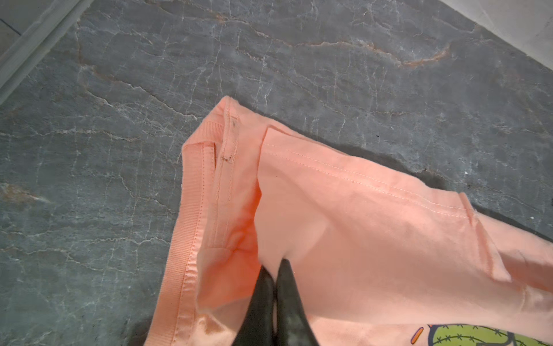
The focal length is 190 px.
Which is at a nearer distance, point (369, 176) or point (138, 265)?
point (138, 265)

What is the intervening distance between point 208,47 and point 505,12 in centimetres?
38.3

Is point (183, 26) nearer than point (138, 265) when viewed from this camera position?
No

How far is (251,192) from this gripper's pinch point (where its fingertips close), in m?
0.074

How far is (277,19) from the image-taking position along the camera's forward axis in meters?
0.201

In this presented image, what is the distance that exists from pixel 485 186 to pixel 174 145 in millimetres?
309

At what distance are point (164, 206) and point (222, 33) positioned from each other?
15.7 cm

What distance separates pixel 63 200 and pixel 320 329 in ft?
0.695

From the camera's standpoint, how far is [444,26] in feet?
0.782

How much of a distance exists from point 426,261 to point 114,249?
0.828 feet

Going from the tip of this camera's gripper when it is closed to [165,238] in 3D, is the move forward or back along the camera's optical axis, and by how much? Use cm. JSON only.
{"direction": "forward", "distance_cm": 5.2}

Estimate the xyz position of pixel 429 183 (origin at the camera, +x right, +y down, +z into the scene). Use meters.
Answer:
(0.152, 0.018, 0.192)

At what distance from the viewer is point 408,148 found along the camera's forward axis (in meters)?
0.196

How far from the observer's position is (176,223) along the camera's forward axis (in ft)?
0.481

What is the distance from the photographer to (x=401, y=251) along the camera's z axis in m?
0.168

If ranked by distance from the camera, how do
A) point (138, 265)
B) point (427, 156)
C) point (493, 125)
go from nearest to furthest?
point (138, 265)
point (427, 156)
point (493, 125)

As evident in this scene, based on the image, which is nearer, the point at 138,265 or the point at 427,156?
the point at 138,265

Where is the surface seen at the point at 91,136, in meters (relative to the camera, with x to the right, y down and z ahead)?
(-0.145, -0.020, 0.152)

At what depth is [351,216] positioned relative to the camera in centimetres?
16.8

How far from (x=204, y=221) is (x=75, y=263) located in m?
0.089

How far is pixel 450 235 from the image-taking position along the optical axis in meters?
0.183

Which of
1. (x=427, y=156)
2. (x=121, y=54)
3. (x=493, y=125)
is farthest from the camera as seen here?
(x=493, y=125)

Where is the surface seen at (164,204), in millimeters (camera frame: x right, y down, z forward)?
(-87, 29, 151)

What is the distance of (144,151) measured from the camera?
0.511ft

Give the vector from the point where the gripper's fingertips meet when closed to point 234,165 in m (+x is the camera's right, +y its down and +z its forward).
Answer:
(-0.034, -0.050, 0.067)

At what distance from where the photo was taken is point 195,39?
0.182m

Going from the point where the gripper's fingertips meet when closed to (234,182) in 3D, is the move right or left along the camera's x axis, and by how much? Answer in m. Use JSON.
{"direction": "left", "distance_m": 0.033}
